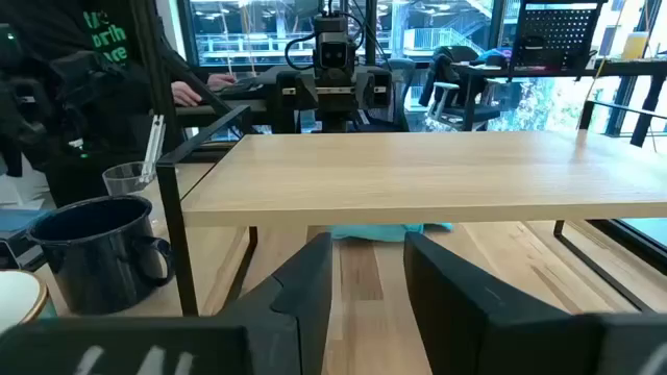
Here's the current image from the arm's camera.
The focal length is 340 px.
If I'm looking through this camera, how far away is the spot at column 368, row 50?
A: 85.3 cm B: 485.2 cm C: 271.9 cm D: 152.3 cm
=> D
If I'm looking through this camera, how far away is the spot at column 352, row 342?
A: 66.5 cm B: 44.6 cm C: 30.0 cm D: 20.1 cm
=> C
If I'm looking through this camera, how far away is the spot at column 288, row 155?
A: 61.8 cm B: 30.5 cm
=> B
